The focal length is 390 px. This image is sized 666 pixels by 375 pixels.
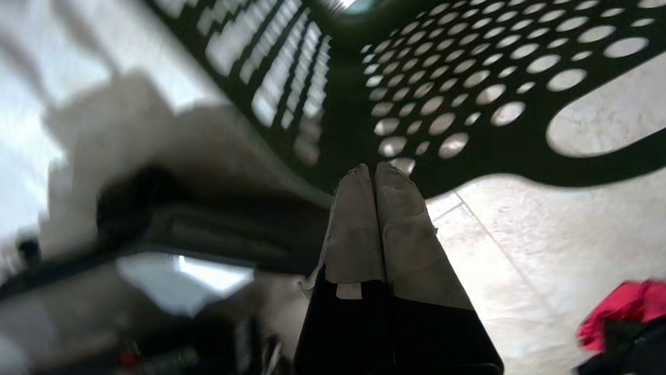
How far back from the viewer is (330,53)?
0.408 meters

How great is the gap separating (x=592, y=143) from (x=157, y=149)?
0.639 m

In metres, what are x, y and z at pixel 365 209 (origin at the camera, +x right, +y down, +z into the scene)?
(0.009, 0.006, 0.106)

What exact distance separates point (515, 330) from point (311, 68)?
27.93 inches

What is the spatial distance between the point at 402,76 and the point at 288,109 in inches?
4.68

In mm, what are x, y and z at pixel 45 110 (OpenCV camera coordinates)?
(-376, -101, 515)

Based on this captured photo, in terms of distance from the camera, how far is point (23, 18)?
455 mm

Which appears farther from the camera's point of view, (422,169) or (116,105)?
(116,105)

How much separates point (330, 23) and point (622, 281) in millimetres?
706

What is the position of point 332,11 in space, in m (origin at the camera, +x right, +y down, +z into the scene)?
(-0.001, -0.198, 0.440)

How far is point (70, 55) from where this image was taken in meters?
0.483

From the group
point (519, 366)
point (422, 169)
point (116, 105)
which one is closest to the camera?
point (422, 169)

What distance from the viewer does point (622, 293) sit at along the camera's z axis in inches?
28.12

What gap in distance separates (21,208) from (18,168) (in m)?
0.071

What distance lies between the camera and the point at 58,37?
0.471 m

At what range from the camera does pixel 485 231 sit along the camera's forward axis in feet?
2.189

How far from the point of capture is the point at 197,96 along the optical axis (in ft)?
1.688

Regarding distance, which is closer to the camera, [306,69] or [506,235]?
[306,69]

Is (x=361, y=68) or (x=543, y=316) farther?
(x=543, y=316)

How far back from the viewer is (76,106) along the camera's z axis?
20.25 inches

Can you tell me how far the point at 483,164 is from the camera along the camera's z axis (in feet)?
0.714

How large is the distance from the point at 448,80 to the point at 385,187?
21.8 centimetres

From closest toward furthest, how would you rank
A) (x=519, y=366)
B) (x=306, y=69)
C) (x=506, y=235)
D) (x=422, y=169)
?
1. (x=422, y=169)
2. (x=306, y=69)
3. (x=506, y=235)
4. (x=519, y=366)
